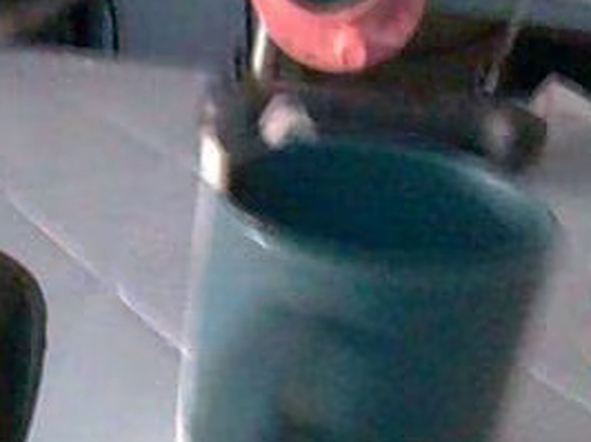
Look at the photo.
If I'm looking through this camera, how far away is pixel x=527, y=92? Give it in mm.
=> 650
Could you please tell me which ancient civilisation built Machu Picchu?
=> The Inca
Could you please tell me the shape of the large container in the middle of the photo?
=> It is roughly cylindrical, with a round open top.
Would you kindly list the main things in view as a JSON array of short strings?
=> ["teal open-topped container", "rounded pinkish-red object", "light grey tiled or panelled surface", "dark object at the left edge", "dark bar-like object behind the container"]
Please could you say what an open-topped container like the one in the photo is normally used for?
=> Holding things or liquids
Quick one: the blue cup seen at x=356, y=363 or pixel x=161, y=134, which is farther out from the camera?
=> pixel x=161, y=134
